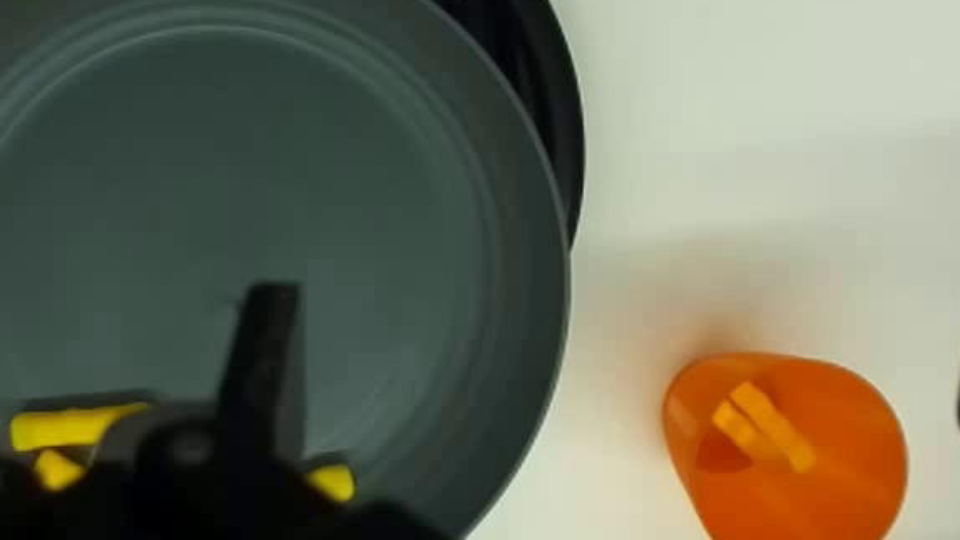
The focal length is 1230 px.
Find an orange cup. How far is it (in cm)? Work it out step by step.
Position in the image: (778, 427)
Edges: (674, 466), (905, 466)
Span in pixels = 905 - 674 = 231 px
Actual span ≈ 7.7 cm
Depth = focal length × actual span / span in pixels = 1230 × 7.7 / 231 = 41.0 cm
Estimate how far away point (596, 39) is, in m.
0.49
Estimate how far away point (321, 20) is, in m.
0.45
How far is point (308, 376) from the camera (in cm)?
46.2
